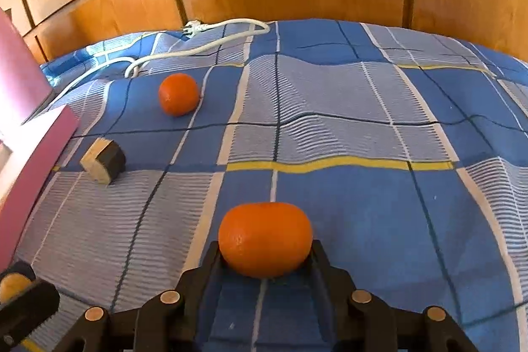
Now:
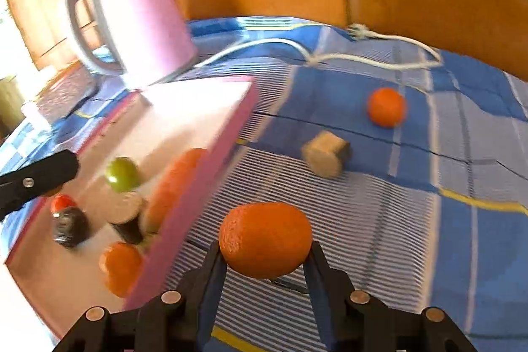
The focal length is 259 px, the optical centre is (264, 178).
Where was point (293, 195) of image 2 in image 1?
[78, 208]
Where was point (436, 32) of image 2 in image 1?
[274, 5]
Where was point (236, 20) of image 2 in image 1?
[86, 50]
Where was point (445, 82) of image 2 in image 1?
[266, 49]
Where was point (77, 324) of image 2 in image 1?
on the gripper
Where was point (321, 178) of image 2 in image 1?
[103, 185]
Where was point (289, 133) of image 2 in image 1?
hidden
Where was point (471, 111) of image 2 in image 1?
[295, 69]
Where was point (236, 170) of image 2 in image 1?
[46, 196]
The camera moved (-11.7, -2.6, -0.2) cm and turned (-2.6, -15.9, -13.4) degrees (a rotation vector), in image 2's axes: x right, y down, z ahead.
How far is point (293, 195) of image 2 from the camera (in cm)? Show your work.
In image 1: (78, 208)
Lens distortion: too large to triangulate
Depth by eye ≈ 19.7 cm
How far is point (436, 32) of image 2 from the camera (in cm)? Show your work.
In image 1: (274, 5)
Lens distortion: too large to triangulate
Depth by eye ≈ 31.6 cm
